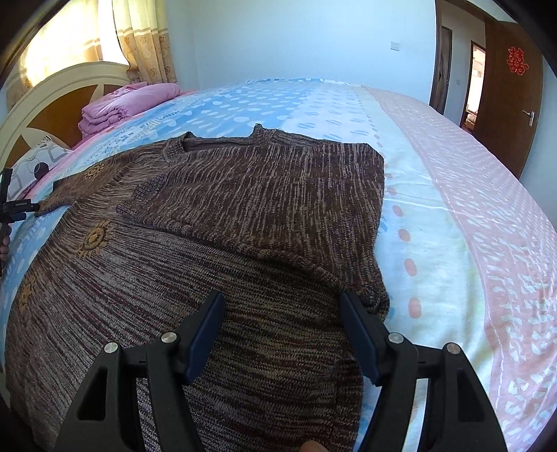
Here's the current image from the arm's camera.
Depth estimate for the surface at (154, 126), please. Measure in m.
0.436 meters

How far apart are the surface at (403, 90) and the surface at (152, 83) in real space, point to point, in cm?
218.1 centimeters

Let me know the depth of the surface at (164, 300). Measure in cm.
11.6 centimeters

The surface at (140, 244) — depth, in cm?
14.7 centimeters

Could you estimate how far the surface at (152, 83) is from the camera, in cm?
105.3 centimeters

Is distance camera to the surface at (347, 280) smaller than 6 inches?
Yes

